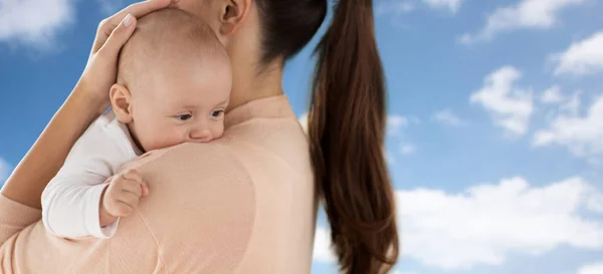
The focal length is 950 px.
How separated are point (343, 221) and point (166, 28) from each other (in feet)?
1.76

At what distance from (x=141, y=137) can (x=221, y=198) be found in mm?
204

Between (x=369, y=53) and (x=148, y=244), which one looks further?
(x=369, y=53)

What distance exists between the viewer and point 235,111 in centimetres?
161

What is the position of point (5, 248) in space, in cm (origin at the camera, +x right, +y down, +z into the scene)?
(-49, 18, 158)

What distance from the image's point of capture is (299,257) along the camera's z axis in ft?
5.27

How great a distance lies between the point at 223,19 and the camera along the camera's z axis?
159 centimetres

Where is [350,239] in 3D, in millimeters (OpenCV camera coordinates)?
(96, 202, 1879)

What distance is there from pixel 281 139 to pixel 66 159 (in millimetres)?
351

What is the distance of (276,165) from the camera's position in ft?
5.01

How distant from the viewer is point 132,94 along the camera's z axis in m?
1.52

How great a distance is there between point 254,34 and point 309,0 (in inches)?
4.7

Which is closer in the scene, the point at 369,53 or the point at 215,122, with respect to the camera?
the point at 215,122

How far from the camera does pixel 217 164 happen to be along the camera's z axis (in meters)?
1.43

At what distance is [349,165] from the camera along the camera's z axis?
5.75 ft

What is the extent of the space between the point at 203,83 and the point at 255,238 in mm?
256

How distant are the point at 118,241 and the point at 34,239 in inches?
8.1

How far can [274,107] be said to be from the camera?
1620 millimetres

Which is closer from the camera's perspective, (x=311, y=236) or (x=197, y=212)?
(x=197, y=212)

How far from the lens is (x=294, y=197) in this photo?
1563 millimetres

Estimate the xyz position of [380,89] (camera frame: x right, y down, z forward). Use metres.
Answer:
(0.15, -0.09, 1.84)
